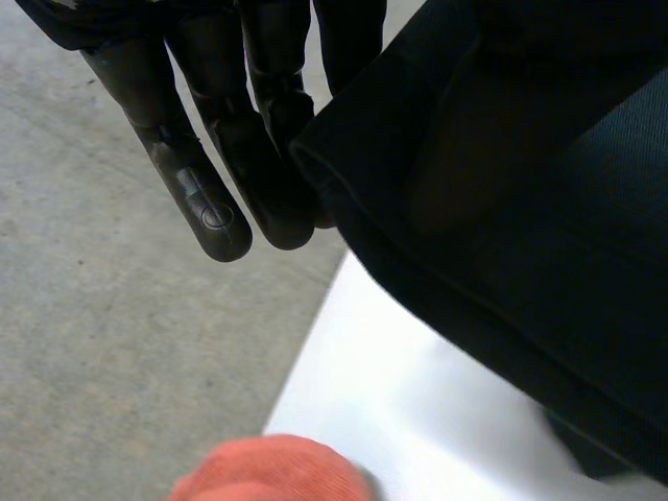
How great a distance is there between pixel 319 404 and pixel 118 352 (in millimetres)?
270

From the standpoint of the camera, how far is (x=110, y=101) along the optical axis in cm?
54.2

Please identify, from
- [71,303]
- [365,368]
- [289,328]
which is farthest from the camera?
[289,328]

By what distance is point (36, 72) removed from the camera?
51.1 cm

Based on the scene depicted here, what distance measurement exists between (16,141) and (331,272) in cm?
44.5

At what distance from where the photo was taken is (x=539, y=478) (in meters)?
0.212

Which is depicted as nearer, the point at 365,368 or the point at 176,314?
the point at 365,368

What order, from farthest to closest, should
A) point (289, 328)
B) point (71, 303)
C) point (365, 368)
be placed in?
point (289, 328) > point (71, 303) > point (365, 368)

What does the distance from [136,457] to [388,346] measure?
14.60 inches

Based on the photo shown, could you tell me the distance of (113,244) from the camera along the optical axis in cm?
53.0

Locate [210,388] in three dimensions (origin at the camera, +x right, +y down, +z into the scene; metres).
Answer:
(-0.171, 0.185, 0.562)

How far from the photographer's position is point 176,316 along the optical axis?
0.552 m

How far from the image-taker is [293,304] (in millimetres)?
617

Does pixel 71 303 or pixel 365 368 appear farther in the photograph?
pixel 71 303

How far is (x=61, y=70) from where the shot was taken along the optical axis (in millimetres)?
522

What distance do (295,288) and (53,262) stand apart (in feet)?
1.033

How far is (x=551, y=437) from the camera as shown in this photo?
0.218 meters

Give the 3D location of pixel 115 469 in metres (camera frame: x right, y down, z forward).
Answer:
(-0.276, 0.270, 0.510)

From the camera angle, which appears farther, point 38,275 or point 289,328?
point 289,328

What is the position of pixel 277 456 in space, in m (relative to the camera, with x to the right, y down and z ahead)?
(-0.040, 0.139, 0.280)

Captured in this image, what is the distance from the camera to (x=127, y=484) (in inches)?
20.21

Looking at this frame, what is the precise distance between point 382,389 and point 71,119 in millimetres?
507

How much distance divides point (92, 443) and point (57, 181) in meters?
0.330
